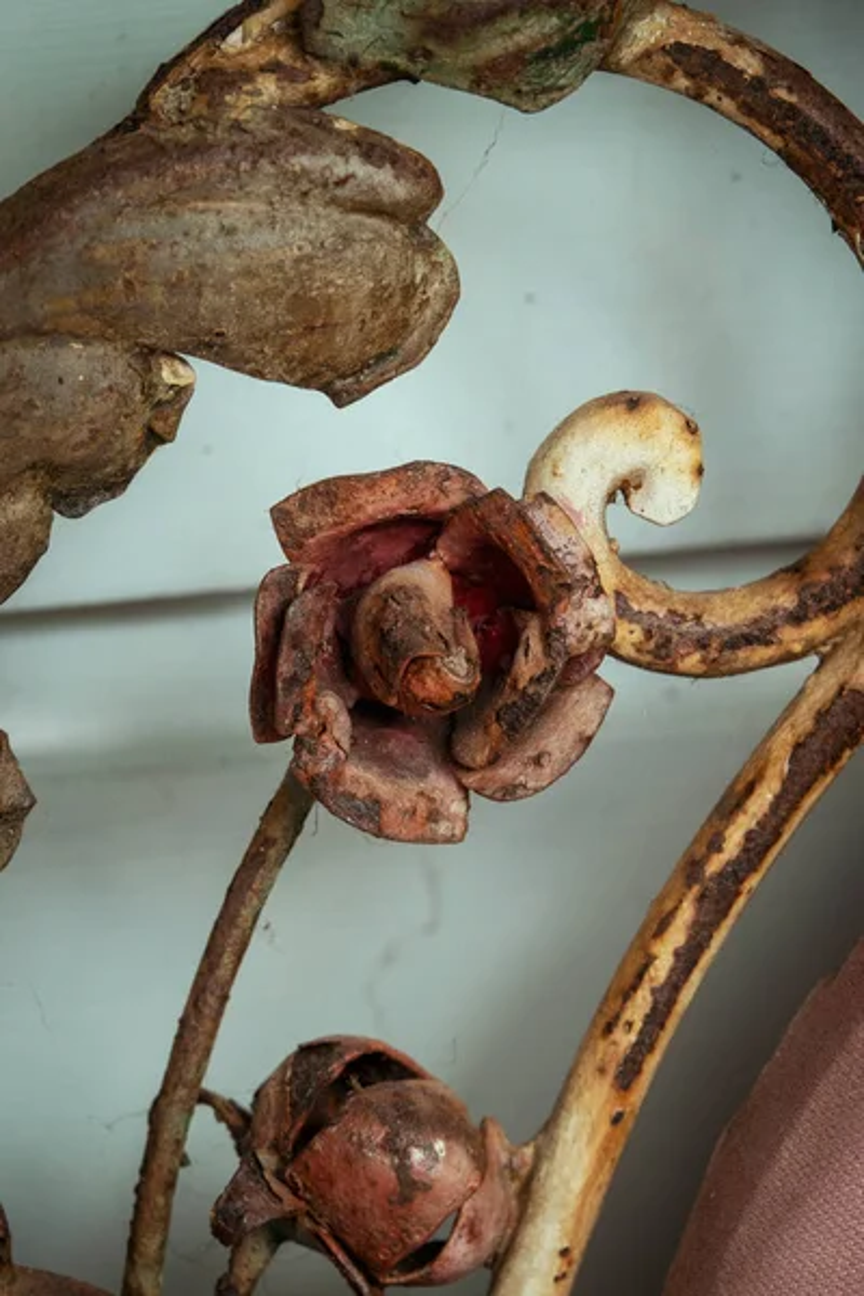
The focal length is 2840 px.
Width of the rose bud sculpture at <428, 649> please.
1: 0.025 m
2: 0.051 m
2: 0.051 m
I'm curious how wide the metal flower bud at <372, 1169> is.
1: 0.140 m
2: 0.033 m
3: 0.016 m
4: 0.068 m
2: 0.033 m
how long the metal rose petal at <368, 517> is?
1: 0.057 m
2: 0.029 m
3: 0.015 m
2: 0.029 m
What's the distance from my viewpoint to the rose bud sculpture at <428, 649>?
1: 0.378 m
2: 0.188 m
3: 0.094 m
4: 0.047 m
1: 0.378 m
